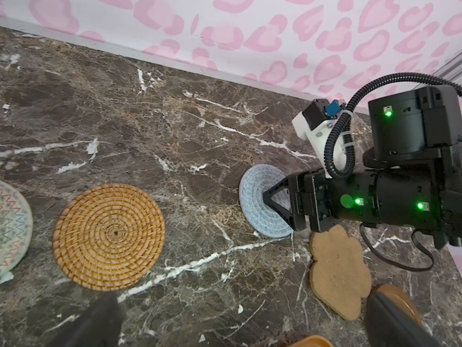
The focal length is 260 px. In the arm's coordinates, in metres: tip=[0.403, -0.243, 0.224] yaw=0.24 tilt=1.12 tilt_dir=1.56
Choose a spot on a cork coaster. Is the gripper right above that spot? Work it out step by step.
Cork coaster: at (110, 227)
Going straight down, the gripper lands at: (139, 333)
Gap right in the picture ≈ -0.048 m
Gap up in the picture ≈ 0.089 m
Picture right, in the arm's axes = (cos(yaw), sin(yaw)) = (cos(0.24), sin(0.24)) = (0.971, 0.238)
Picture up, in the arm's axes = (-sin(yaw), cos(yaw)) = (-0.238, 0.971)
Move = gap right * picture right + gap up * picture up = -0.048 * (0.971, 0.238) + 0.089 * (-0.238, 0.971) = (-0.068, 0.075) m
Goal = tip + move = (0.403, -0.243) + (-0.068, 0.075) = (0.335, -0.168) m
Distance to move = sqrt((-0.068)^2 + 0.075^2) = 0.101 m
Lined up (within 0.02 m)? 0.101 >= 0.02, so no
